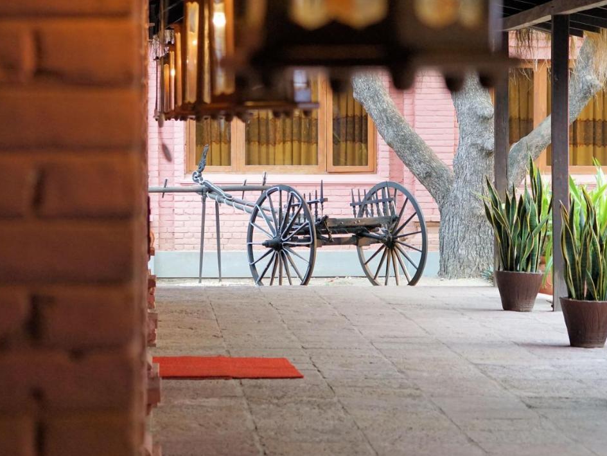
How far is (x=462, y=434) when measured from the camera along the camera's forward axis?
7.74 metres

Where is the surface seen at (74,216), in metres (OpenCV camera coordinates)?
(-0.20, -0.01, 1.91)

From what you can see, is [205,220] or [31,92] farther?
[205,220]

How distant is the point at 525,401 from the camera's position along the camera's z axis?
352 inches

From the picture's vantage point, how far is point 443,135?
81.9ft

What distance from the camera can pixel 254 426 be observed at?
7.90 metres

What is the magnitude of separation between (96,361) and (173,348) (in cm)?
935

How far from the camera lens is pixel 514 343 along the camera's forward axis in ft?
39.3

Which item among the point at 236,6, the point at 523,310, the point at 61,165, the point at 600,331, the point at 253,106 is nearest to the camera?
the point at 61,165

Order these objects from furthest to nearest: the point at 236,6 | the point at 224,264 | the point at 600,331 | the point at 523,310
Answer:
the point at 224,264, the point at 523,310, the point at 600,331, the point at 236,6

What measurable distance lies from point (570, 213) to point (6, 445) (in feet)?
35.0

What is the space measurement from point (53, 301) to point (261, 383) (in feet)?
24.7

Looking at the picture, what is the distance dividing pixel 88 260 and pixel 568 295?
11223 mm

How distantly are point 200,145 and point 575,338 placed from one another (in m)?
13.6

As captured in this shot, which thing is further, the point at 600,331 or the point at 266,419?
the point at 600,331

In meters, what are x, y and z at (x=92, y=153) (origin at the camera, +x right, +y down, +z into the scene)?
(-0.18, -0.07, 1.91)

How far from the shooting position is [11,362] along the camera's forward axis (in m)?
1.90

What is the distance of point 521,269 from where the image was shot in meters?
14.9

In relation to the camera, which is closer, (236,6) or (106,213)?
(106,213)

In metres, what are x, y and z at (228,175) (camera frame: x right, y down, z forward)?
(-0.87, -0.61, 25.21)

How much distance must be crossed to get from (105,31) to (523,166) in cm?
2153

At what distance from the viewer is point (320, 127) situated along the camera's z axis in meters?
25.6

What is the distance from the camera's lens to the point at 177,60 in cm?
788
